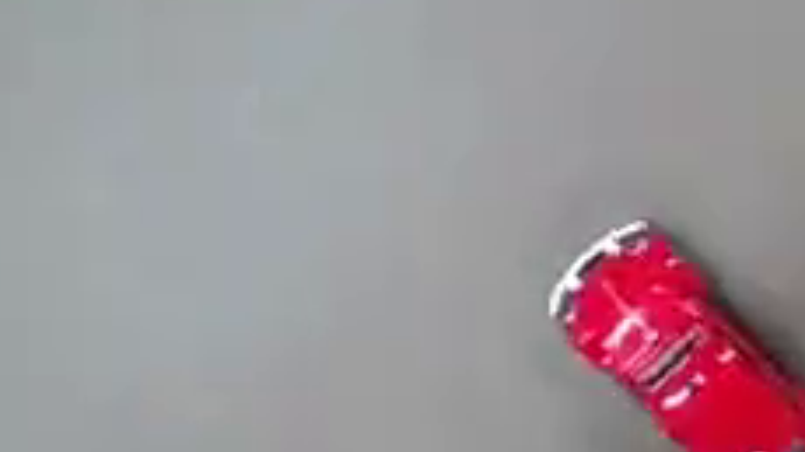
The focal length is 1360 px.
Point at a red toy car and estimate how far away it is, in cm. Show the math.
Location: (638, 313)
Edges: (661, 426), (749, 340)
Size in the image = √((749 − 661)² + (426 − 340)²) = 123 px
Actual size ≈ 3.9 cm
Distance = focal length × actual size ÷ size in the image = 1360 × 3.9 ÷ 123 = 43.1 cm
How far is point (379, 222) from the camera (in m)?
0.456
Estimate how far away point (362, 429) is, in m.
0.469
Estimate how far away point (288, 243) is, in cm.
45.8
